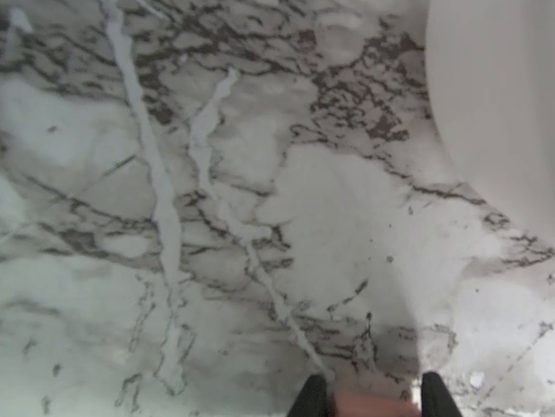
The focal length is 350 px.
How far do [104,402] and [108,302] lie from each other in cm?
2.2

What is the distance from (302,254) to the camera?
0.251ft

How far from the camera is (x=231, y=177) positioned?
73 mm

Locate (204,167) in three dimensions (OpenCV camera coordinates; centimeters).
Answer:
(-1.3, -0.7, 7.3)

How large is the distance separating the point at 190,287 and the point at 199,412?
0.094ft

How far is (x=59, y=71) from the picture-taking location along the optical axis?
70mm

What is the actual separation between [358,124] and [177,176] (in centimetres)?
3.6

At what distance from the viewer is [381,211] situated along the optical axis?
0.07m

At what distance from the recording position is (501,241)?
0.07 meters

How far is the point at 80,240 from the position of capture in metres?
0.08

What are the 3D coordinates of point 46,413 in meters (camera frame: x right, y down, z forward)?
(-0.046, 0.040, 0.090)

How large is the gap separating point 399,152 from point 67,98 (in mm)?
61

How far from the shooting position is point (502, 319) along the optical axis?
7.6 cm

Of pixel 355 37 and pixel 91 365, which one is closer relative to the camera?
pixel 355 37

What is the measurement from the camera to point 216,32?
6.6 cm

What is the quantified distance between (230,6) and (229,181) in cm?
3.0

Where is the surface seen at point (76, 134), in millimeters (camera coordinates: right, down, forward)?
(-34, -13, 73)

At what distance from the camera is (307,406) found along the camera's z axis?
0.08 meters
